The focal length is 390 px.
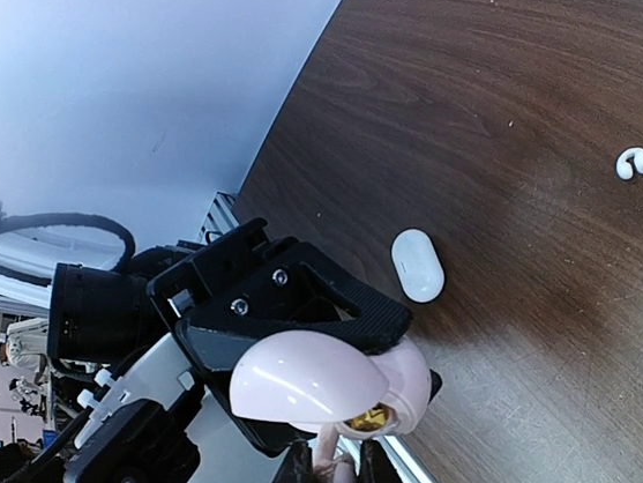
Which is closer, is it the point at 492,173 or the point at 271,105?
the point at 492,173

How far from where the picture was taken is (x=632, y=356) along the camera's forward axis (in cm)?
20.0

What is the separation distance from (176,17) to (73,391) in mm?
3505

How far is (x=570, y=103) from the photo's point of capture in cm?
26.2

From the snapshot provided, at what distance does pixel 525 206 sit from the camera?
28.3 centimetres

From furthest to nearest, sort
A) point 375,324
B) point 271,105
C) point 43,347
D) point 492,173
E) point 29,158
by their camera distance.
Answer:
point 43,347 → point 271,105 → point 29,158 → point 492,173 → point 375,324

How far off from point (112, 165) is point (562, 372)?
63.5 cm

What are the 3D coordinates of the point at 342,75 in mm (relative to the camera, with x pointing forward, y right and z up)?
(488, 27, 219)

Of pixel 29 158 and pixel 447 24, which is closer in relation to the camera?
pixel 447 24

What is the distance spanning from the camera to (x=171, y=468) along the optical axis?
12.0cm

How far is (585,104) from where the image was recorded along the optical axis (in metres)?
0.25

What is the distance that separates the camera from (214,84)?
0.56 metres

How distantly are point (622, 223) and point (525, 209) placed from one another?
0.265 ft

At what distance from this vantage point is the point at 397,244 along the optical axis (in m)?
0.35

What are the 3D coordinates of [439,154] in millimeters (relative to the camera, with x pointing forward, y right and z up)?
(355, 111, 83)

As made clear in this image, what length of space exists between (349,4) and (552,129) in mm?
382

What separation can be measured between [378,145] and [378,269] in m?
0.14

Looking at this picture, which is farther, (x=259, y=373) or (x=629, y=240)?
(x=629, y=240)

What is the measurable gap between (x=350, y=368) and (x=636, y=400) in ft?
0.81

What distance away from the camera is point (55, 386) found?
2.75 m

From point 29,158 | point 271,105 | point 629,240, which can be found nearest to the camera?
point 629,240

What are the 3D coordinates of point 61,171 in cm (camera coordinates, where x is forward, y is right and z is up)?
(51.4, -40.5, 11.0)

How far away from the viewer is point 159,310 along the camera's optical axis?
15.3cm
